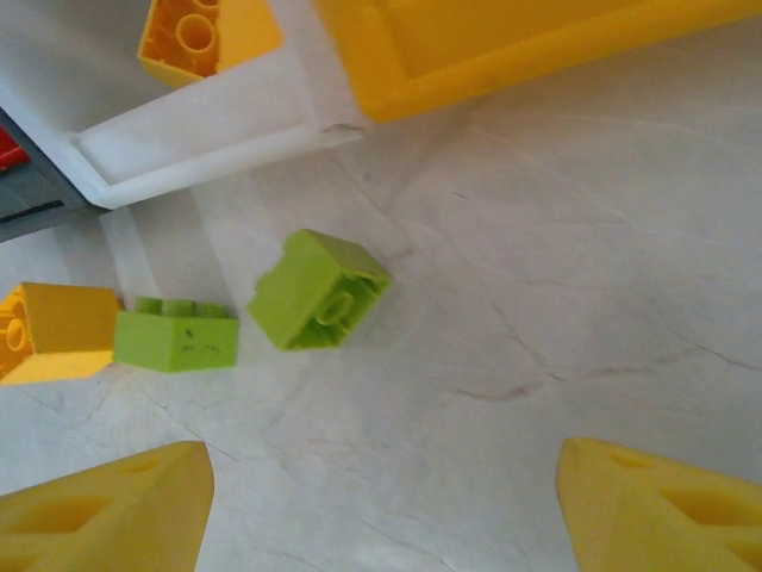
(1) Is it untrue that the lime green lego at pixel (326, 280) is not left of the yellow lego at pixel (56, 328)?
Solution: no
(2) If the camera image were flipped horizontally, on which side of the yellow lego at pixel (56, 328) would the lime green lego at pixel (326, 280) appear, left or right?
Solution: left
(3) Is the white container at pixel (127, 137) more or less of a hazard to an arm working on the right side of the view than to one on the left?
Solution: less
